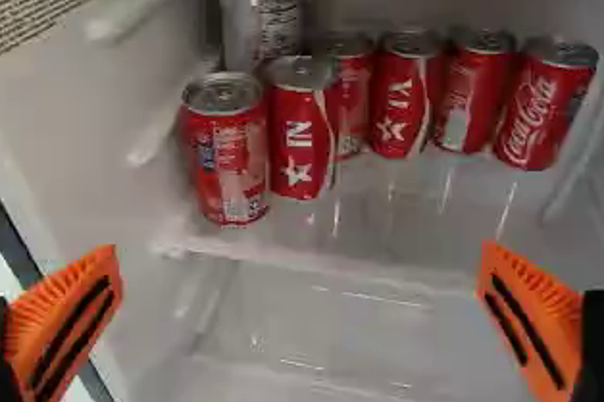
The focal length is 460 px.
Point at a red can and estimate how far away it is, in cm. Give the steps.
Location: (556, 74)
Edges: (524, 168), (564, 43)
Size in the image = sqrt((564 - 524)^2 + (168 - 43)^2) = 131 px
Real size ≈ 10.4 cm
Distance = focal length * real size / size in the image = 460 * 10.4 / 131 = 36.5 cm
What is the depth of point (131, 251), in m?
0.299
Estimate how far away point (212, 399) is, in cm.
51.6
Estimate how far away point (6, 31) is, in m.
0.183
